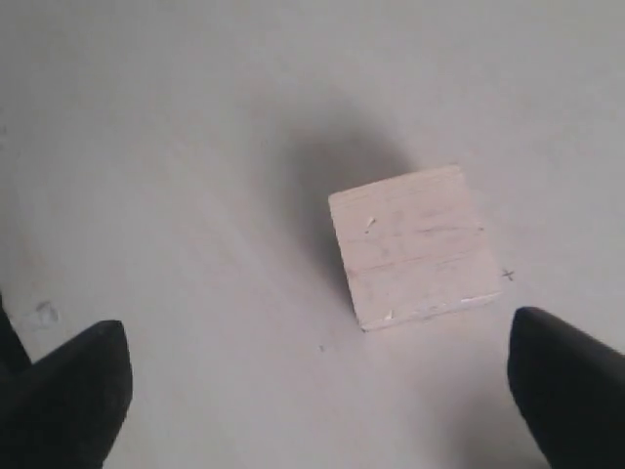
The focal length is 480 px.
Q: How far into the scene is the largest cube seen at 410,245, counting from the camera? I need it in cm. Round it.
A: 27 centimetres
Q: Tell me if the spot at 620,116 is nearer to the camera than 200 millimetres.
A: no
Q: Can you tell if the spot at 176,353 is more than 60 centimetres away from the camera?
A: no
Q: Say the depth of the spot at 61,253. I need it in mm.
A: 410 millimetres
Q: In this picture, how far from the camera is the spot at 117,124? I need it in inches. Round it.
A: 17 inches
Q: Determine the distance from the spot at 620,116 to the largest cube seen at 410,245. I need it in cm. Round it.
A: 21 centimetres
